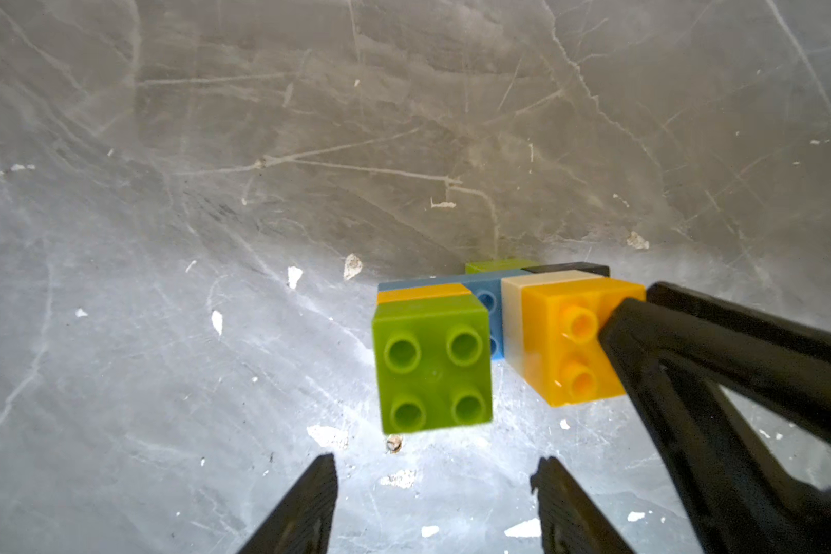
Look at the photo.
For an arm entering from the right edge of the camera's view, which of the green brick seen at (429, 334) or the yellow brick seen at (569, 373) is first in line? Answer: the yellow brick
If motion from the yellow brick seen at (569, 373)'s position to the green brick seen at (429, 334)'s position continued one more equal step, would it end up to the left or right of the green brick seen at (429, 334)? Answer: left
